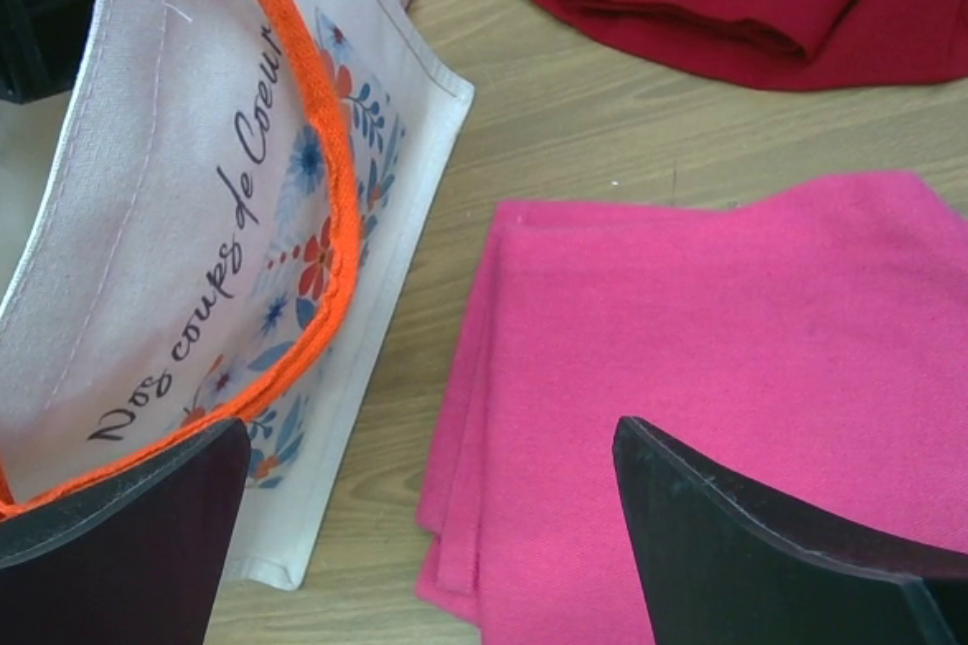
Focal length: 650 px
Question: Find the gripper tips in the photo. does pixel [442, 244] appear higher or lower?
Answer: Higher

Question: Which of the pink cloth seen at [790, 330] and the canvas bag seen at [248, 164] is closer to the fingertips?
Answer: The canvas bag

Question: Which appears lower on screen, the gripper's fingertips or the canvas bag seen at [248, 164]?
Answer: The gripper's fingertips

